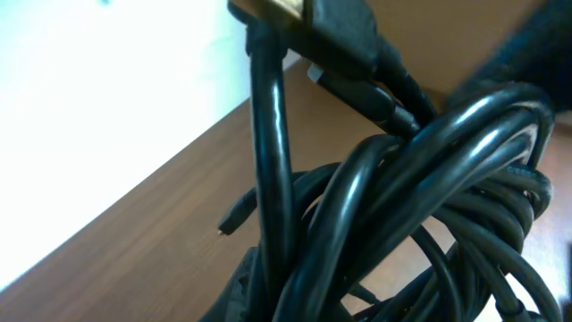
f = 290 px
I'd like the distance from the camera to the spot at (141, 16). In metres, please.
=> 0.493 metres
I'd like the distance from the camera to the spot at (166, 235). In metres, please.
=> 0.526 metres
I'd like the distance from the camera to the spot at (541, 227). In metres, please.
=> 0.503 metres
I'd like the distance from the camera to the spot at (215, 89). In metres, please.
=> 0.705 metres
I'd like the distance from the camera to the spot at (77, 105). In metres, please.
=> 0.460 metres
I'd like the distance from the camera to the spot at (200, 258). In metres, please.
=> 0.491 metres
